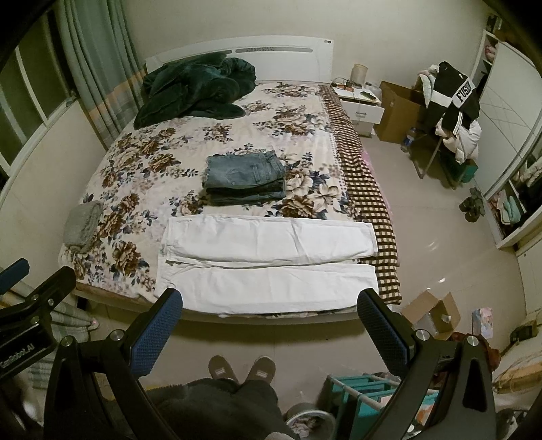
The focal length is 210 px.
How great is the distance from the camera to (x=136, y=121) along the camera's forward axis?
129.2cm

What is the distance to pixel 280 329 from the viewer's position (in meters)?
1.131

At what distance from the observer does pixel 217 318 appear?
771mm

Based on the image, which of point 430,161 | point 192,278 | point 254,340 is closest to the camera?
point 192,278

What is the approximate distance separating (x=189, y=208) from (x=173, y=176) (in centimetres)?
26.5

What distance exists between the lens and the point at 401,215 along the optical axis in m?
1.533

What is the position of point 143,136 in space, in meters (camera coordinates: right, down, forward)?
(-0.941, -0.687, 1.217)

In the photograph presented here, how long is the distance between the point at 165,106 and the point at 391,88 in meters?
2.397

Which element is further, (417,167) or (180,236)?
(417,167)

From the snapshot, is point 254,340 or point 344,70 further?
point 344,70

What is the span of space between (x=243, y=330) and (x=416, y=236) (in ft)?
4.958

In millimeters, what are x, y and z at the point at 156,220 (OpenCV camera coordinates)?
(-540, -45, 882)

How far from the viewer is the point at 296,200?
0.926 m

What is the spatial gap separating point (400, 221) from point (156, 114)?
2156mm

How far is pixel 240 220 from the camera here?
0.875m

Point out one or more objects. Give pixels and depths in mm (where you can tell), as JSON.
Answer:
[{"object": "cardboard box", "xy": [429, 315], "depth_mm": 1090}, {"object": "teal rack", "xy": [369, 403]}]

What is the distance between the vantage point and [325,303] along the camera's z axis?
730 millimetres

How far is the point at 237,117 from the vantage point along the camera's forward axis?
129.6 cm
